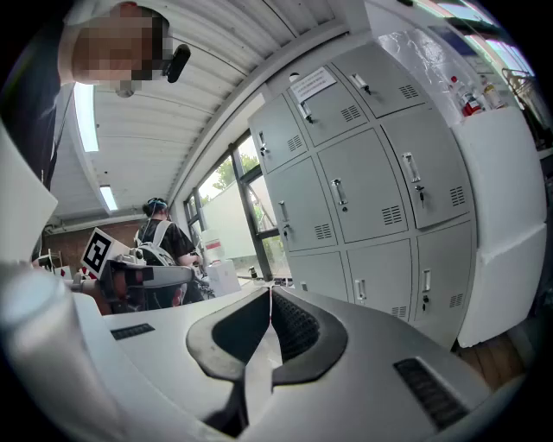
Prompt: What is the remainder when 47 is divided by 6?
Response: The remainder when 47 is divided by 6 is 5.

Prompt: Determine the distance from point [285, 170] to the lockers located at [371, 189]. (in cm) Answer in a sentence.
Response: The straight-line distance between point [285, 170] and the lockers located at [371, 189] is 40.7 cm.

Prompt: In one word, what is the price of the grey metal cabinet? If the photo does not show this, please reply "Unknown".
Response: Unknown

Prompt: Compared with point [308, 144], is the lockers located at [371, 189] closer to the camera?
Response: yes

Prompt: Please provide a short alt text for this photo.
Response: A fisheye view from a gripper shows a room with grey metal cabinets, windows and two people.

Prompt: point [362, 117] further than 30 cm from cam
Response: yes

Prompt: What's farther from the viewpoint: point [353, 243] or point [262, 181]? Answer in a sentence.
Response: Of point [353, 243] and point [262, 181], the one sitting further away is point [262, 181].

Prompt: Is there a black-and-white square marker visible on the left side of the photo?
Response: Yes, a black-and-white square marker is visible on the left side.

